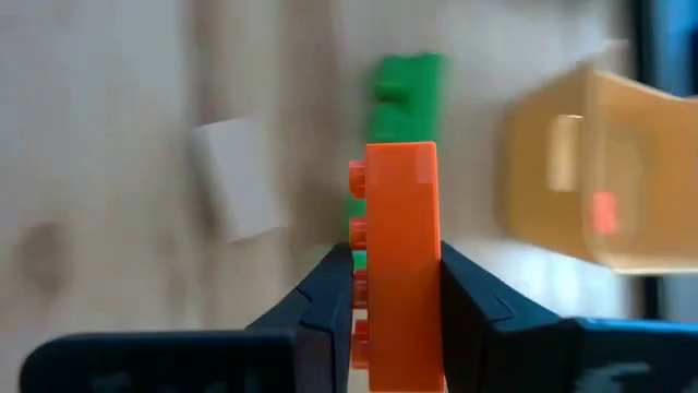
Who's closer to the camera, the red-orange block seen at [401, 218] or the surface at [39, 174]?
The red-orange block seen at [401, 218].
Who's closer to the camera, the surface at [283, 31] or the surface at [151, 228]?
The surface at [151, 228].
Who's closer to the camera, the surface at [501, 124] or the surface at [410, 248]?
The surface at [410, 248].
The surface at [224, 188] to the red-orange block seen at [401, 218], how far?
123 millimeters.
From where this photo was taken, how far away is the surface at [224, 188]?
182 millimeters.
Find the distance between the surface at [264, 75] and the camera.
206 millimeters.
